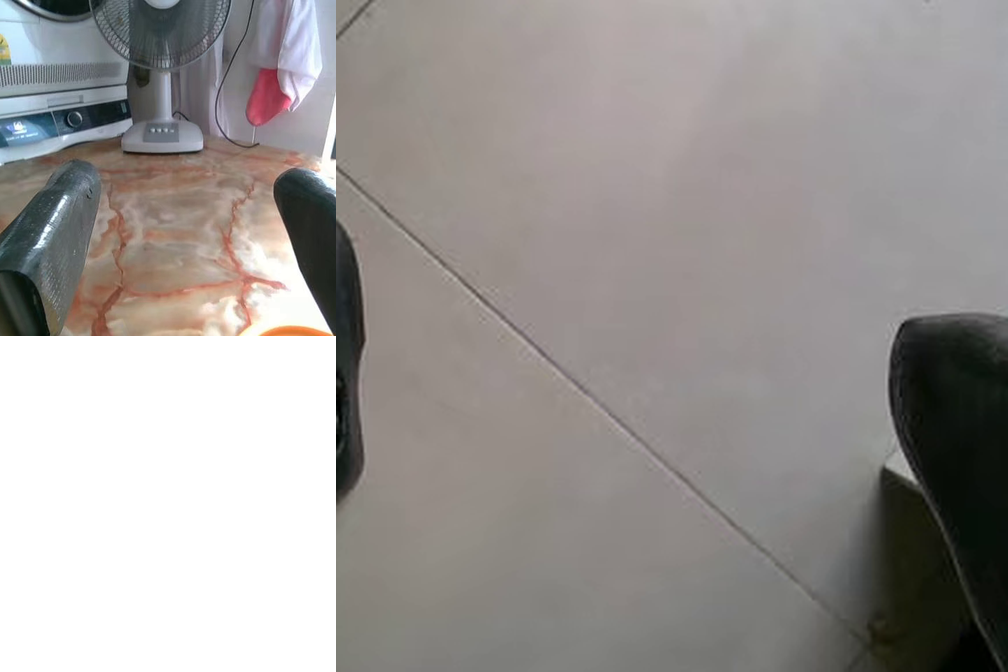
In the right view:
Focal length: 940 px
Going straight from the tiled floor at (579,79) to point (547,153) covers 5.5 cm.
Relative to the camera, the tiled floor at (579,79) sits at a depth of 62.2 cm.
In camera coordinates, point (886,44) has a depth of 65.8 cm.
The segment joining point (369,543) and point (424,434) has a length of 8.4 cm.
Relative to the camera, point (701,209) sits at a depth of 65.1 cm.
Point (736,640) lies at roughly 69.7 cm from the camera.
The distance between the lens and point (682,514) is 67.9 cm.
